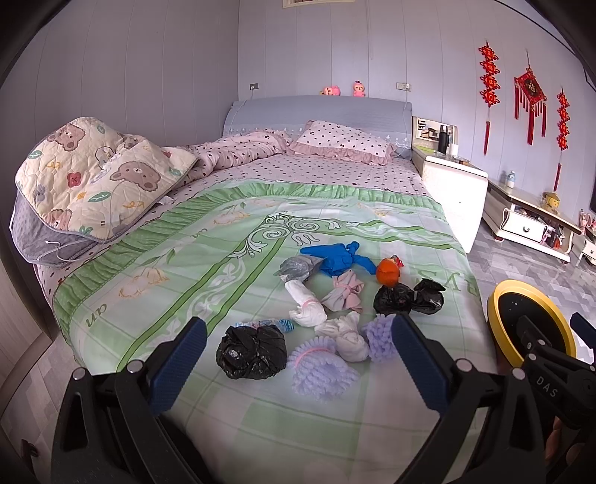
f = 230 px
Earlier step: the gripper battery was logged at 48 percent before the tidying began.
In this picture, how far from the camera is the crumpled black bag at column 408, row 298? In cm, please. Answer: about 33.1 cm
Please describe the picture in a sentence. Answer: A robot's dark grippers reach toward a bed with a green cover, where crumpled bags and other bunched-up items lie in a group, with a yellow-rimmed bin off to the right.
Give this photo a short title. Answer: Crumpled items on a bed
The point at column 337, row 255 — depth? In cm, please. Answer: about 43.4 cm
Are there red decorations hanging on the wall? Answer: Yes, red decorations hang on the wall on the right.
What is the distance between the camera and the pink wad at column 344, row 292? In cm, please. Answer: about 34.7 cm
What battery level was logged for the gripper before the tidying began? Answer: The gripper battery was logged at 48 percent.
